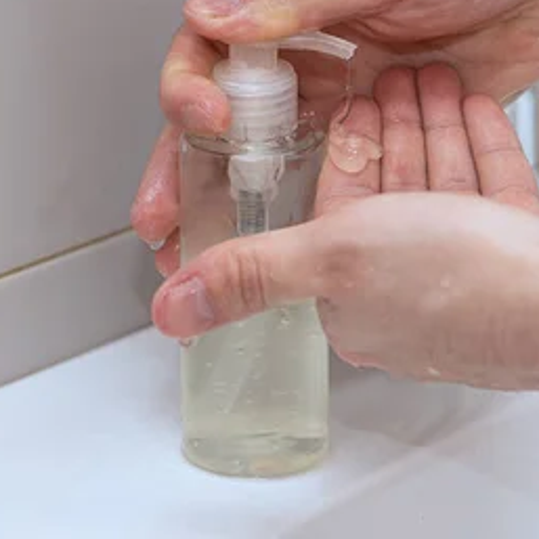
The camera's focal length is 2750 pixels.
> Measure the straight-line distance from the soap dispenser bottle near (240, 202) to pixel (309, 378).
7.5 cm
> What is the depth value of the soap dispenser bottle near (240, 202)?
97.2 cm
> the depth at pixel (124, 91)?
106.5 cm
